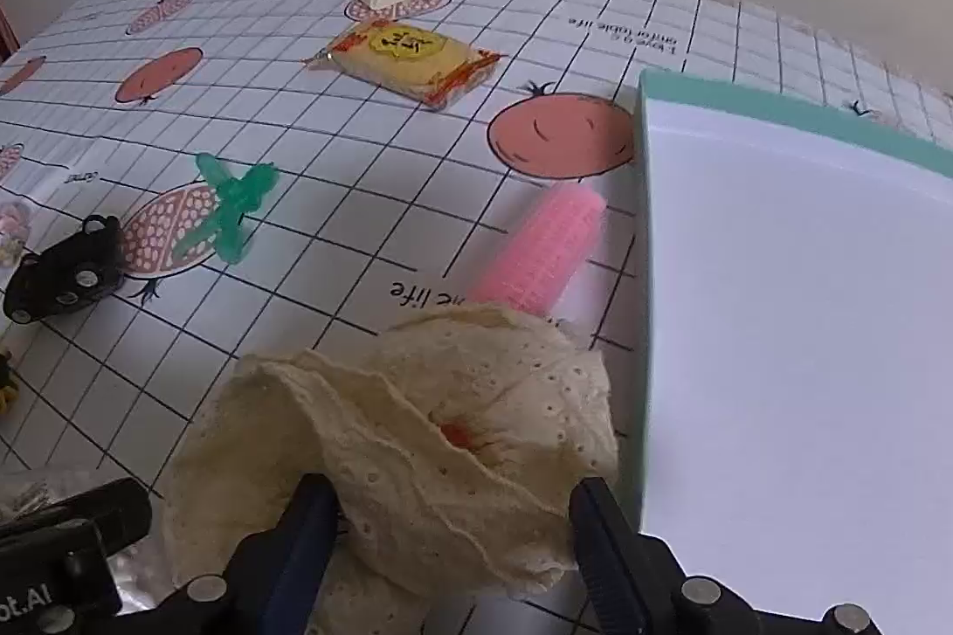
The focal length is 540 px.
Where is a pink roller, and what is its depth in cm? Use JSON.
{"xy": [537, 259], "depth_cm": 16.6}
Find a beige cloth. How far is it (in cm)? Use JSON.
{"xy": [440, 520], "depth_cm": 10.1}
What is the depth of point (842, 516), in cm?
13.5
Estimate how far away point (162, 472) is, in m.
0.170
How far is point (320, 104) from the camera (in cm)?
25.8
